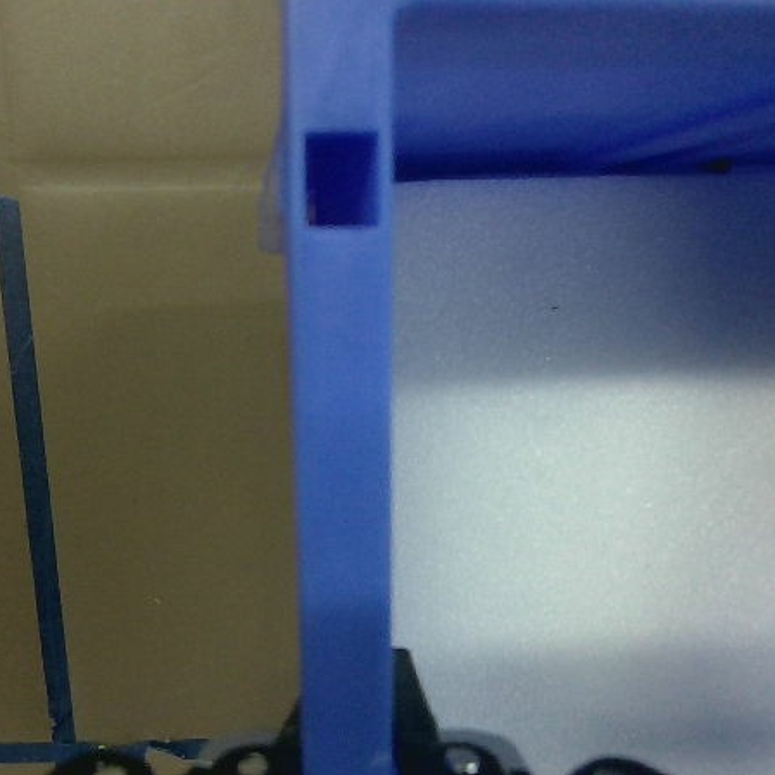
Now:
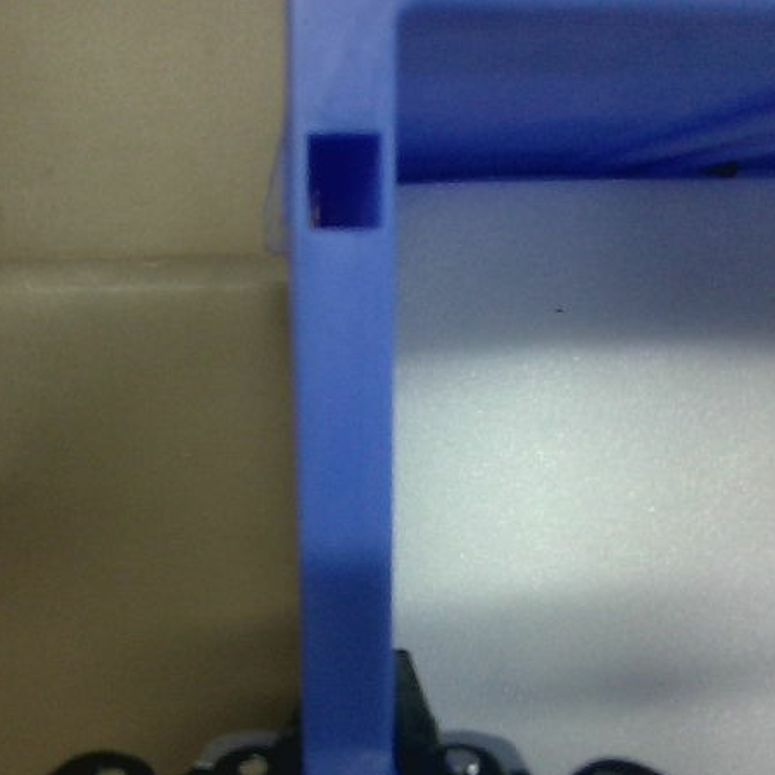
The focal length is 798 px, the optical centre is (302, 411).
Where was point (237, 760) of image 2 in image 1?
on the gripper
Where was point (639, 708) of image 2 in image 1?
out of view
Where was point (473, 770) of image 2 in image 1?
on the gripper
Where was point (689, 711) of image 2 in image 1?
out of view
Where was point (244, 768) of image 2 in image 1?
on the gripper
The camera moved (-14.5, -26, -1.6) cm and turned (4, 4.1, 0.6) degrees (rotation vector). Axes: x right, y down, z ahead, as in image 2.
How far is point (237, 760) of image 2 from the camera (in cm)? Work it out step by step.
Same point in image 1: it moves with the camera, so can't triangulate
Depth ≈ 11.5 cm
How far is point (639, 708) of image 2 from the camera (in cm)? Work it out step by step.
Same point in image 1: out of view, so can't triangulate
Depth ≈ 20.9 cm
